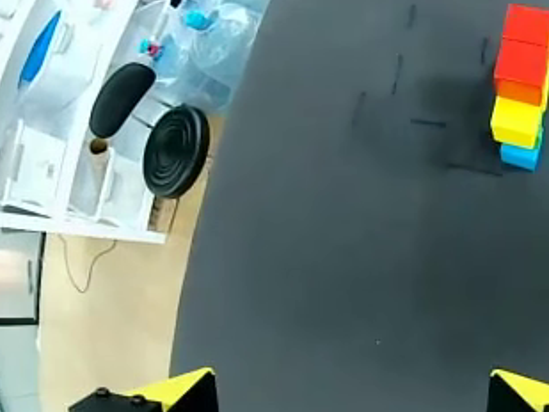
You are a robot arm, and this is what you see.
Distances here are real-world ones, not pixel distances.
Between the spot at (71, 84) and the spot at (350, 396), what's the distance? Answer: 137.4 centimetres
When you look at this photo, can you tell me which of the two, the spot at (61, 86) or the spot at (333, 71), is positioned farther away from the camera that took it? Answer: the spot at (61, 86)
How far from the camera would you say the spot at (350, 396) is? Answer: 31.7 centimetres
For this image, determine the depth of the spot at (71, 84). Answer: 119.9 centimetres
